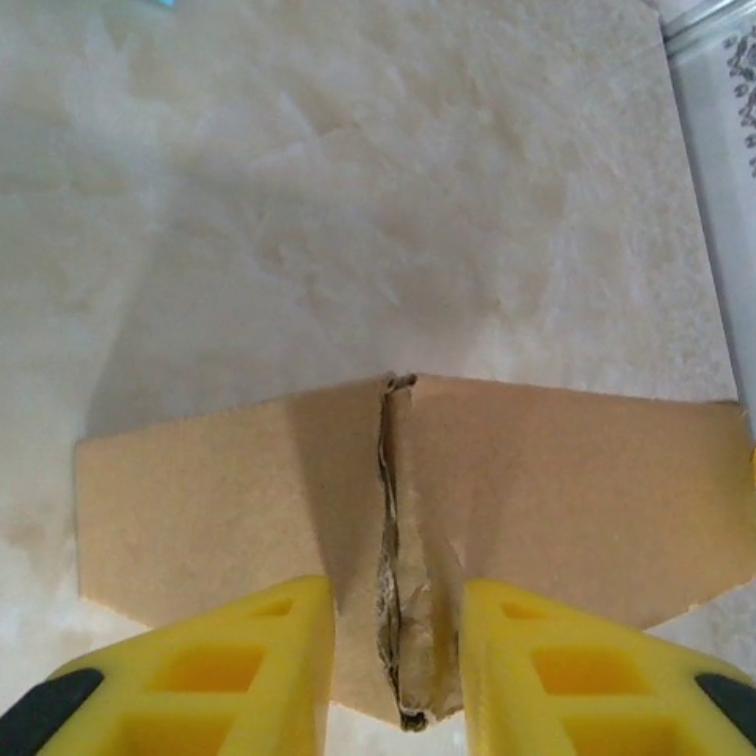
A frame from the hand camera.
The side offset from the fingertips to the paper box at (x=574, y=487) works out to 4cm to the right.
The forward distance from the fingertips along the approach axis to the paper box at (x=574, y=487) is 3cm.
